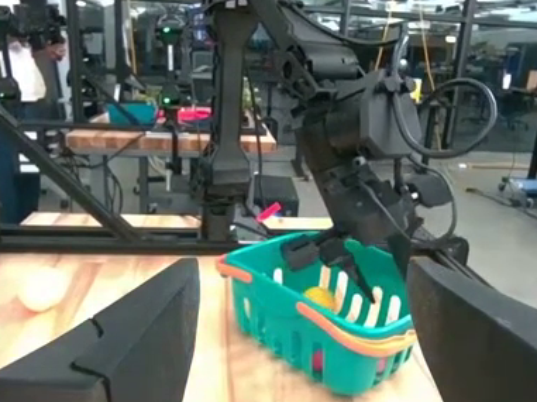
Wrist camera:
Query: Gripper should back off from the basket seen at x=348, y=347. Down or up in the image?
Result: Up
Query: Should the gripper move to the right or to the left in order to pull away from the basket seen at x=348, y=347?
Result: Left
